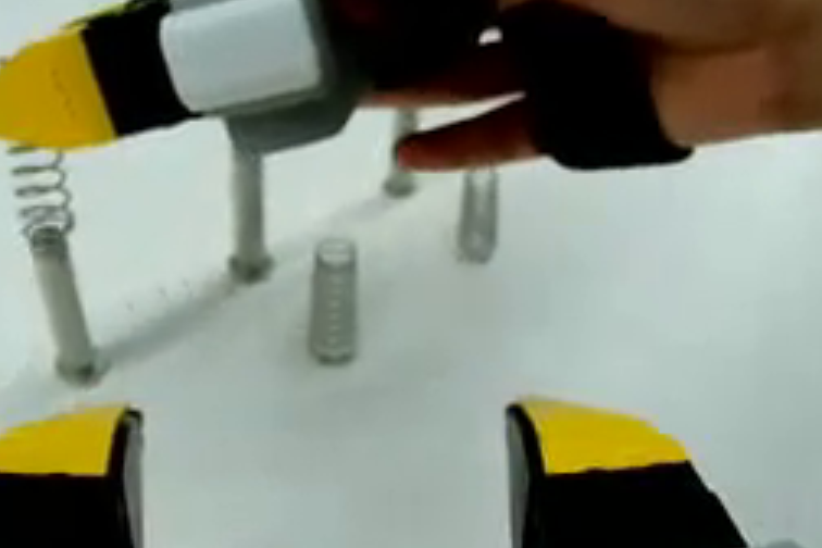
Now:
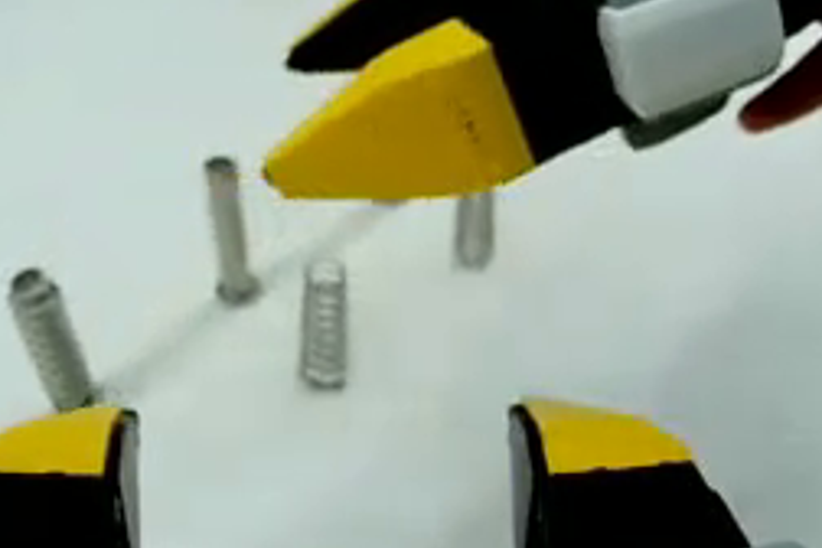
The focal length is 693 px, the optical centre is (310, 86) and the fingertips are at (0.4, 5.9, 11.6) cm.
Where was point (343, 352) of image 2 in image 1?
[351, 331]
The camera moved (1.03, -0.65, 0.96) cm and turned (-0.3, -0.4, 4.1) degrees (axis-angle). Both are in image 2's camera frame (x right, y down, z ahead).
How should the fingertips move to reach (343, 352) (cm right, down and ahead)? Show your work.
In image 1: (351, 331)
Lens distortion: small
Corrected for the turn = (351, 331) rotated by (0.3, 0.4, -4.1) degrees = (373, 323)
Disparity in x = 373 - 343 = 30 px
Pixels from centre = 373 - 310 = 63 px
Depth = (focal length × move right - pixels from centre × move ahead) / disparity = (693 × 1.03 - 63 × 0.96) / 30 = (713.79 - 60.48) / 30 = 653.31 / 30 = 21.8 cm
Right of the camera ≈ 1.1 cm
Down from the camera ≈ 8.9 cm
From the fingertips = (right, down, depth) - fingertips = (1.1, 8.9, 21.8) - (0.4, 5.9, 11.6) = (0.7, 3.0, 10.2) cm
Between the fingers? no
